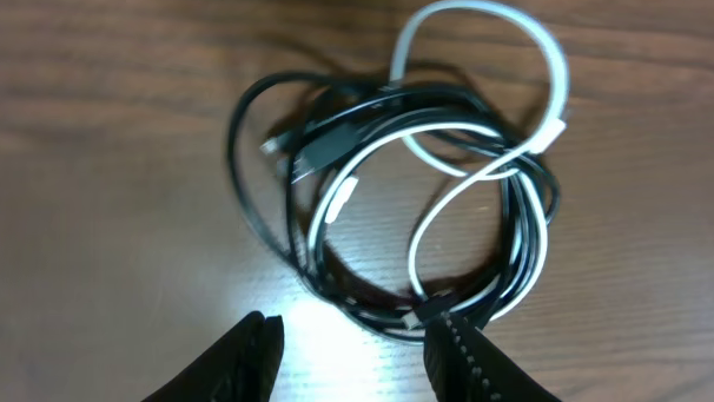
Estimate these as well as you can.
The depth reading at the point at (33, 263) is 7.4 in.
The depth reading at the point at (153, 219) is 7.5 in.
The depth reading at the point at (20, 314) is 7.7 in.
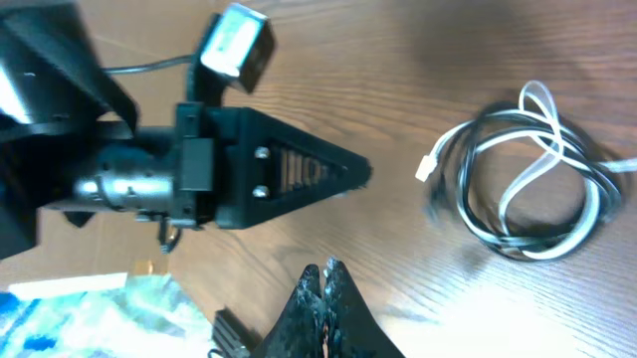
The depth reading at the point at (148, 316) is 37.1 in.
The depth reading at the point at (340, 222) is 17.9 in.
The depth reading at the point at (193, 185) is 6.2 in.
